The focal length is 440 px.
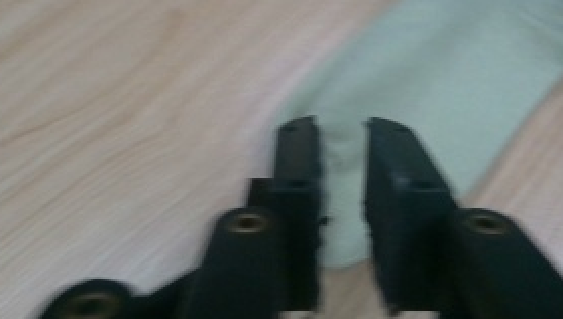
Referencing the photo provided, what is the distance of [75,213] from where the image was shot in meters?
0.17

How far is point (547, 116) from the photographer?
174mm

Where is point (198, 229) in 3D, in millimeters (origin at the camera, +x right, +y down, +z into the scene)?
(-30, 26, 164)

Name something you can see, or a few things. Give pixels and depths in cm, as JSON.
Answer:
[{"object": "sock", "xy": [467, 59], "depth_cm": 18.1}]

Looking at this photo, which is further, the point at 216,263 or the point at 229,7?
the point at 229,7

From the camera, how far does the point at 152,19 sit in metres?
0.21

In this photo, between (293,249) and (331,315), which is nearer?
(293,249)

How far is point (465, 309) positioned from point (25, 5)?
0.24m

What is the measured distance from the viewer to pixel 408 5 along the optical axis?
0.642 feet

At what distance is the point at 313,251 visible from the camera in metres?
0.08

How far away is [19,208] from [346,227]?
4.93 inches

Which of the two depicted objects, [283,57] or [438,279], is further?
[283,57]

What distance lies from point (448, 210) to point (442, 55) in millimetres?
123

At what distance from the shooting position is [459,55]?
0.18 m

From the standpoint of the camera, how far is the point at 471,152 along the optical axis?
0.547 ft

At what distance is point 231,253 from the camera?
0.225 feet

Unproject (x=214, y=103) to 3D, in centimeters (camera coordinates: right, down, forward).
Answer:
(-2.8, -2.4, 18.9)

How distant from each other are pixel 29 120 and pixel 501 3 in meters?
0.21
